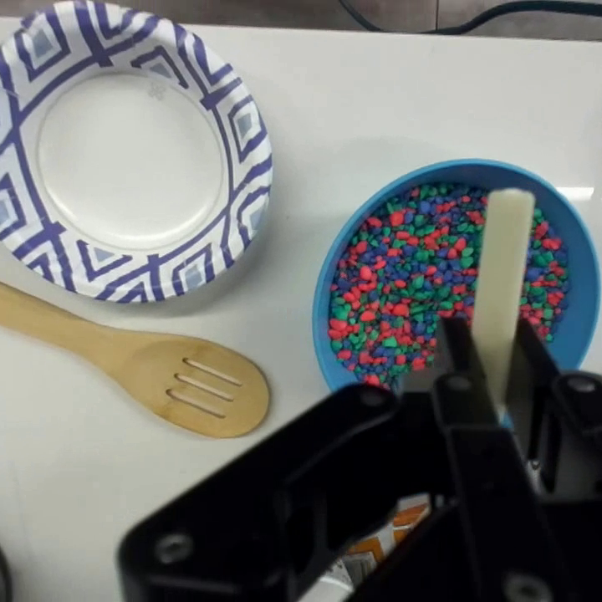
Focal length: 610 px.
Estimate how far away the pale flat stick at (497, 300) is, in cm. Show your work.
Real size ~ 1.1 cm
Edges: (475, 297), (520, 303)
Size in the image = sqrt((520 - 475)**2 + (303 - 297)**2) = 45 px
Distance from the camera = focal length * real size / size in the image = 610 * 1.1 / 45 = 14.9 cm
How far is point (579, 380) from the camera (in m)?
0.129
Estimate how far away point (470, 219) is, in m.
0.381
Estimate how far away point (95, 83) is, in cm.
33.4
